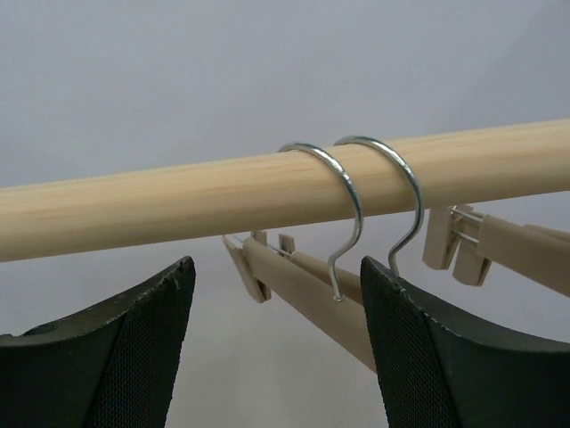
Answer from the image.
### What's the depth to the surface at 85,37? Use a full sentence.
The range from the camera to the surface at 85,37 is 0.330 m.

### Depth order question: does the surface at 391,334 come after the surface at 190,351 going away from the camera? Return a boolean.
False

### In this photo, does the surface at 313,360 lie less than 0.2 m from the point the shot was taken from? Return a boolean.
False

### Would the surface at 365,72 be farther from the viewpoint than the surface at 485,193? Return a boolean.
True

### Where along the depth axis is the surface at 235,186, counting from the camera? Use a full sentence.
From the lens, the surface at 235,186 is about 0.119 m away.

